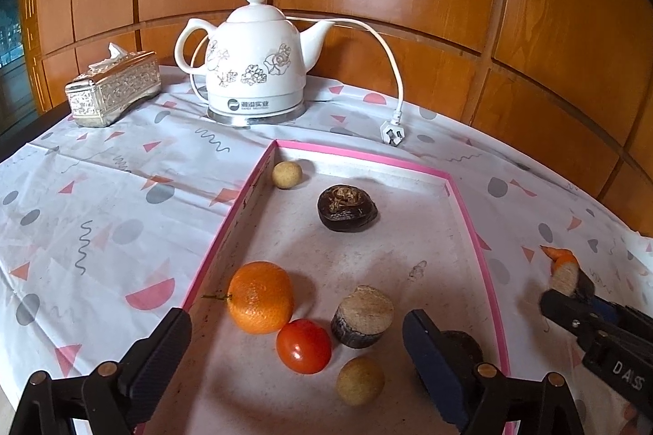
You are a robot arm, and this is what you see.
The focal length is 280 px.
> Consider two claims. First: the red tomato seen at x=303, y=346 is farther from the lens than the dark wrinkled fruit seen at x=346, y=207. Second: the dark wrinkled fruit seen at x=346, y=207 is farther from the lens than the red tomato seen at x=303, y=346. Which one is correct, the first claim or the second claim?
The second claim.
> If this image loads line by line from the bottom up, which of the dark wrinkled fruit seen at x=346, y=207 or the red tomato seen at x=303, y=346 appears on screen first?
The red tomato.
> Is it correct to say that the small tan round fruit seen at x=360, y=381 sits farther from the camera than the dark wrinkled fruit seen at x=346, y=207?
No.
